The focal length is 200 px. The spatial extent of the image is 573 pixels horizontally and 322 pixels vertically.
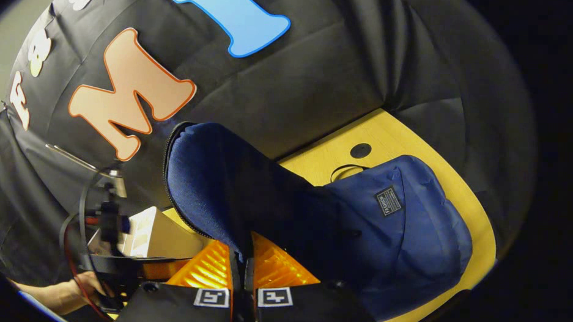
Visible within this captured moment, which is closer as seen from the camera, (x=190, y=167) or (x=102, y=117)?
(x=190, y=167)

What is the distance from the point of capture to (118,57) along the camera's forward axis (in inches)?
11.27

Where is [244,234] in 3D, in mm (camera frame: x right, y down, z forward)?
(-26, 56, 121)

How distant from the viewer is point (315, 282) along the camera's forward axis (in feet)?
0.27

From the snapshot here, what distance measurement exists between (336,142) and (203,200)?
0.47 metres

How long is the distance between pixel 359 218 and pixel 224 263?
0.24 meters

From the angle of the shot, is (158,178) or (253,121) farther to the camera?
(158,178)

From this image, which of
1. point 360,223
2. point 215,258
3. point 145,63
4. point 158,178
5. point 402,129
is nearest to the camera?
point 215,258

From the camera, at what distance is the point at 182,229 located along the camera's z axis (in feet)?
1.40

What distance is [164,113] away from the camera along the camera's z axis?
412mm

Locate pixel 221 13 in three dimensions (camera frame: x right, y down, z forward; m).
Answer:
(-0.120, -0.369, 0.297)

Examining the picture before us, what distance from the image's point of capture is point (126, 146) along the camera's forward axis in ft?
1.47

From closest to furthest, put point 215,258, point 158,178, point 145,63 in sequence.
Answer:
point 215,258
point 145,63
point 158,178

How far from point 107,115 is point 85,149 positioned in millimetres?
238

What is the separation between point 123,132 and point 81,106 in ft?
0.63

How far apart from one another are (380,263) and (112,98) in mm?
699

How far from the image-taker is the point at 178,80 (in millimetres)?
368

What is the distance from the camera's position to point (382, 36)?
36.3cm

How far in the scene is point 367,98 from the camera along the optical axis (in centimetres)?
48.4

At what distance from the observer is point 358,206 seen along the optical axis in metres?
0.30

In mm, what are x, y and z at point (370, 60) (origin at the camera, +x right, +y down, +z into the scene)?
(231, -279, 410)

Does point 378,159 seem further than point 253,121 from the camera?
No

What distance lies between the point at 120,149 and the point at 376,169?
689mm
